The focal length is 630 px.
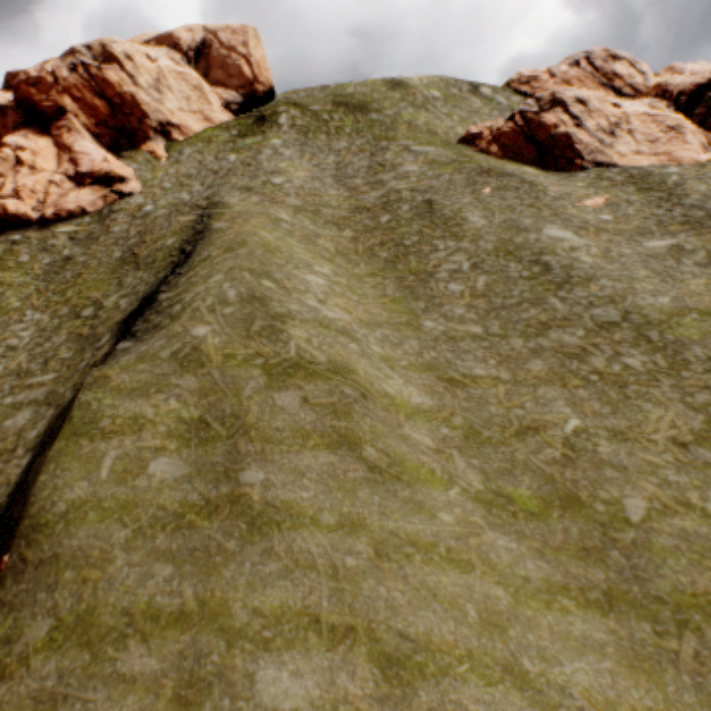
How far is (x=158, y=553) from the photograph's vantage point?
52.8 feet

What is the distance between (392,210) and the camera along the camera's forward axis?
40884 mm

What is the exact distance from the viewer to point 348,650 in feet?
45.5

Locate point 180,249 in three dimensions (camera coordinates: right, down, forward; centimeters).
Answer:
(-1055, -645, 3703)

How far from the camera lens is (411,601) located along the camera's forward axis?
15.2m

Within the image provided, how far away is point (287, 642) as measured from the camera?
13.9 metres

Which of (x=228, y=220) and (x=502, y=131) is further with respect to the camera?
(x=502, y=131)

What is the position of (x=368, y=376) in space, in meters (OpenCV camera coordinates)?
(0.41, 0.64, 23.01)

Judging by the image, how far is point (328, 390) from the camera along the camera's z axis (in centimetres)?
2184

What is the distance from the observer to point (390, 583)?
51.0 feet

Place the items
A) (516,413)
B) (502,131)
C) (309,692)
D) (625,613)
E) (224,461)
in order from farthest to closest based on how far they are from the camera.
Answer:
1. (502,131)
2. (516,413)
3. (224,461)
4. (625,613)
5. (309,692)

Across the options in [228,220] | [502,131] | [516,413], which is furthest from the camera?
[502,131]

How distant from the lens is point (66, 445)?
19.7m

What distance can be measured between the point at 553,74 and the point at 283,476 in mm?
65029

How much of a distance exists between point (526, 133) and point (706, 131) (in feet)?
42.8

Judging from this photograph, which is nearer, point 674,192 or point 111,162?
point 674,192

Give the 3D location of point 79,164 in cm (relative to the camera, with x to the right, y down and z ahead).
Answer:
(-2271, -1577, 4965)

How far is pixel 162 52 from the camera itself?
60.3m

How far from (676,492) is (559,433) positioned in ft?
12.7

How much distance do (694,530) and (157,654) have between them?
14.5 metres

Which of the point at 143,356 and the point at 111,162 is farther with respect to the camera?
the point at 111,162

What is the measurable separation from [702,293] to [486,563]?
18.8m

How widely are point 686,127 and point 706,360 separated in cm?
2847
